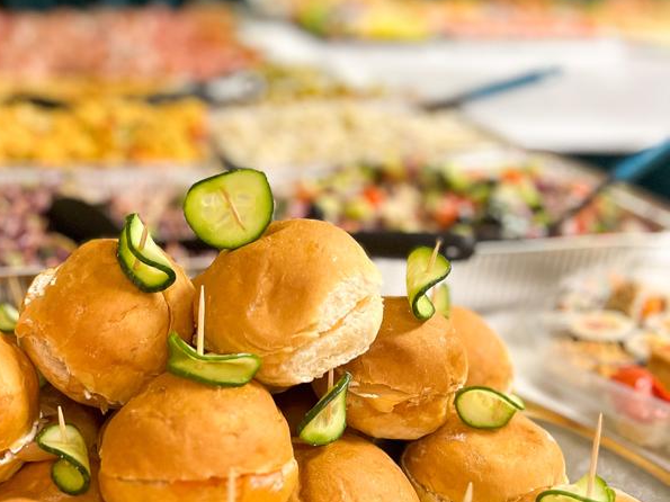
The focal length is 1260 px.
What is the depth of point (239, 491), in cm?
41.3
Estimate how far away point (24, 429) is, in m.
0.45
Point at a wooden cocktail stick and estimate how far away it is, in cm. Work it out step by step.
Pixel: (593, 456)
Endpoints: (588, 498), (601, 412)
Apparent size = sqrt((601 - 588)**2 + (498 - 412)**2) = 87 px
Physical size ~ 3.0 cm
Distance = focal length * physical size / apparent size = 1260 * 3.0 / 87 = 43.4 cm
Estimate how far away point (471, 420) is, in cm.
47.7
